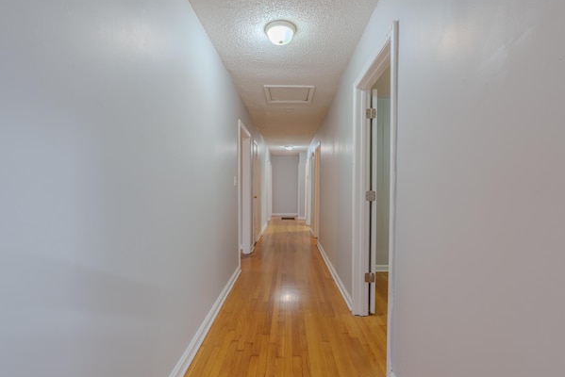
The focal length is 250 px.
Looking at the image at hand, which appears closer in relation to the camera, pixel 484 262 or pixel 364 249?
pixel 484 262

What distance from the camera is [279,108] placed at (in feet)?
12.6

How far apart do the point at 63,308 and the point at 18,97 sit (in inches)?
22.7

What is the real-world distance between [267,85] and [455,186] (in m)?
2.49

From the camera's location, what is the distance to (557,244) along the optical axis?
53cm

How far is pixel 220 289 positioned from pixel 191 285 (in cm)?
77

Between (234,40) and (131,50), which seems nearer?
(131,50)

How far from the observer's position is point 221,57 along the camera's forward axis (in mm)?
2342

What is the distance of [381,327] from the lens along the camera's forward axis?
2.01 metres

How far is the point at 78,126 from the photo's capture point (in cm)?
78

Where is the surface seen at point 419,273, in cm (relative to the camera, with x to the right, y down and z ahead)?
(62, 39, 113)

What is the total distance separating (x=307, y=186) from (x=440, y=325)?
6418 millimetres

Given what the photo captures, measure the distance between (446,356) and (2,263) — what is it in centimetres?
136

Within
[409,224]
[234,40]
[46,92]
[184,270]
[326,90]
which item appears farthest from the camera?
[326,90]

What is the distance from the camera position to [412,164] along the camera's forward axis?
3.92ft

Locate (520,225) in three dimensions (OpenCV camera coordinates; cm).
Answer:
(60, 9, 62)

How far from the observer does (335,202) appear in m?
3.13

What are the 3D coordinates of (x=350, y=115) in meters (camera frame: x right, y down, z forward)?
(0.65, -0.70, 2.39)

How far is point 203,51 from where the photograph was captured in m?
1.91

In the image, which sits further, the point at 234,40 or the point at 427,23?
the point at 234,40

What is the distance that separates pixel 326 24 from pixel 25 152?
1894 millimetres

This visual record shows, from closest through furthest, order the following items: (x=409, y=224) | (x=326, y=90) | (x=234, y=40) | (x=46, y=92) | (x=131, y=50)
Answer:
1. (x=46, y=92)
2. (x=131, y=50)
3. (x=409, y=224)
4. (x=234, y=40)
5. (x=326, y=90)

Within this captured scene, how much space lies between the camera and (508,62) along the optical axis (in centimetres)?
65
